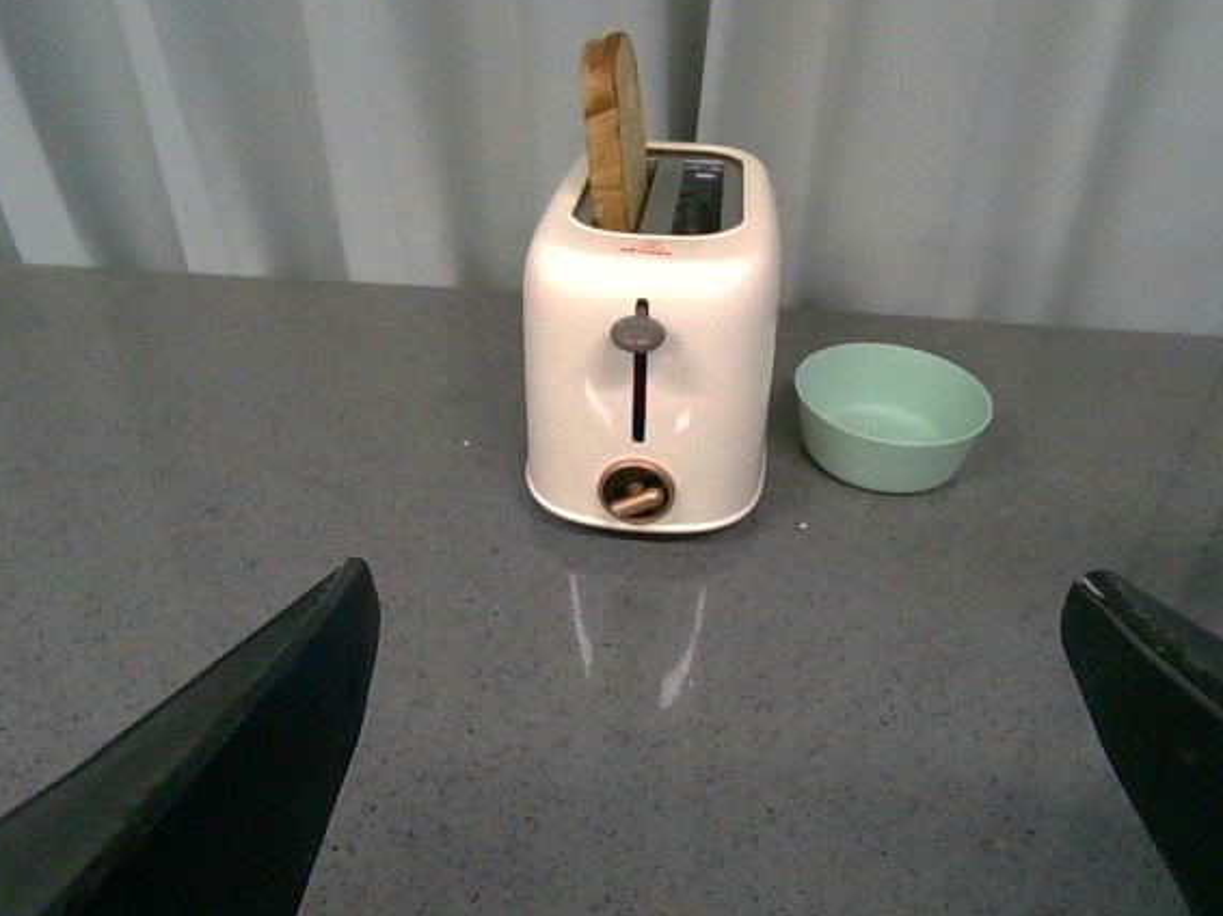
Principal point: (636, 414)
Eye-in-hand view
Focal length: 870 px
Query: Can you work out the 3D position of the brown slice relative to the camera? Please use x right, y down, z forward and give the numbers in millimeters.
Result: (-10, -139, 434)
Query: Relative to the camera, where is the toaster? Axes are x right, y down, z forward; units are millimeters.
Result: (6, -39, 381)
